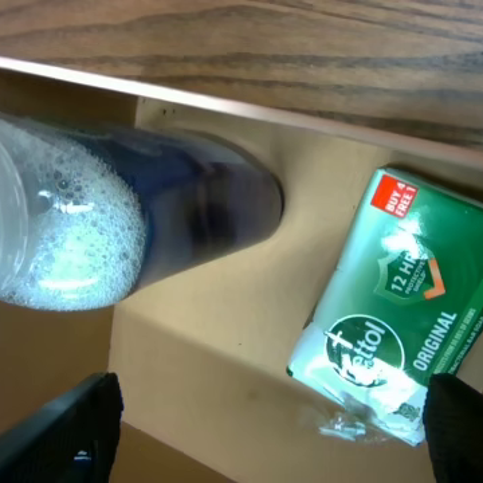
The distance separating the bottle at (26, 212) from the fingertips is 0.064 m.
